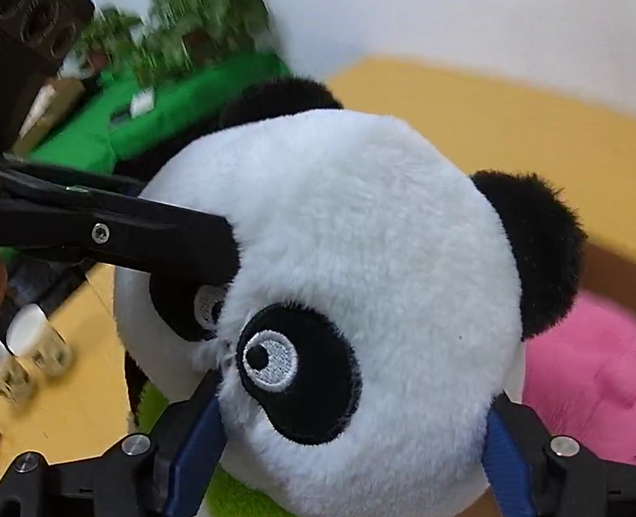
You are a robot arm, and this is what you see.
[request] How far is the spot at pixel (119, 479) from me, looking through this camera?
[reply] approx. 6.4 cm
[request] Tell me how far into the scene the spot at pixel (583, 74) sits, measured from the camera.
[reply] approx. 57.3 cm
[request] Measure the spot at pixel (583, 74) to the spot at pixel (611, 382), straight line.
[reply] approx. 65.4 cm
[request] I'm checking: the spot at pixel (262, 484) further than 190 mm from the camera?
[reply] no
